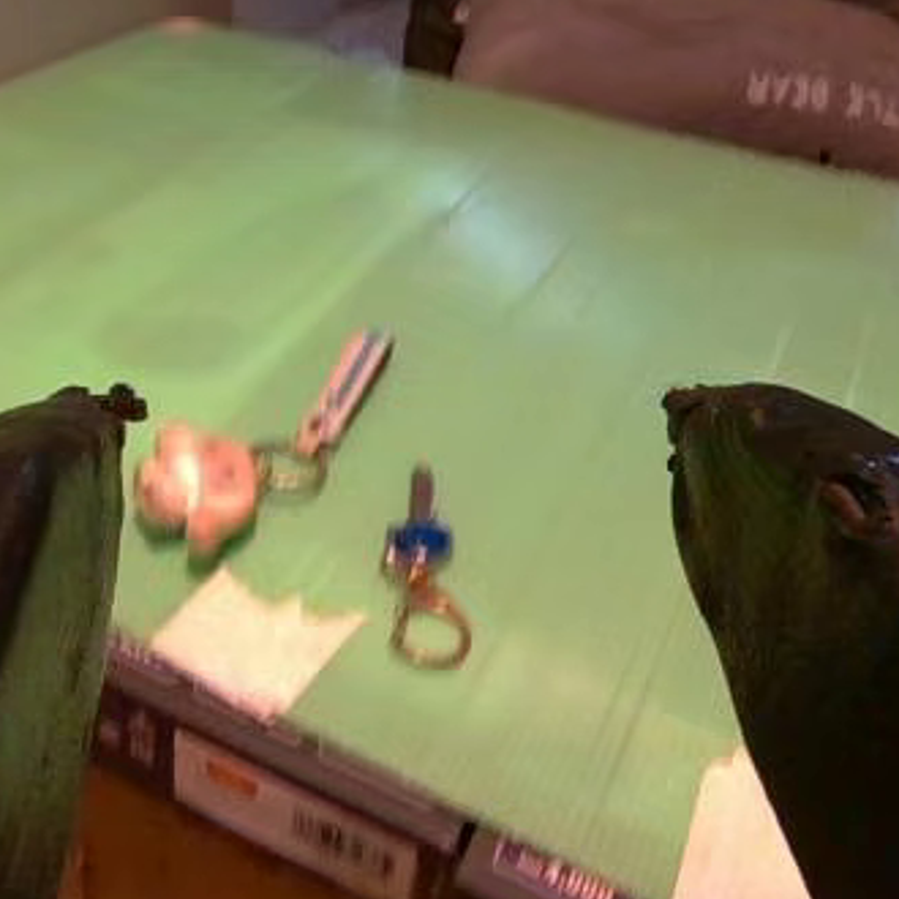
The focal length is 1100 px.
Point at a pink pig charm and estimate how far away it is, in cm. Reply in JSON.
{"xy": [200, 478], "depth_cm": 34.0}
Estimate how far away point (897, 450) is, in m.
0.08
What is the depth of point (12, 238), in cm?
51.0
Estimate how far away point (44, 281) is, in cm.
48.0
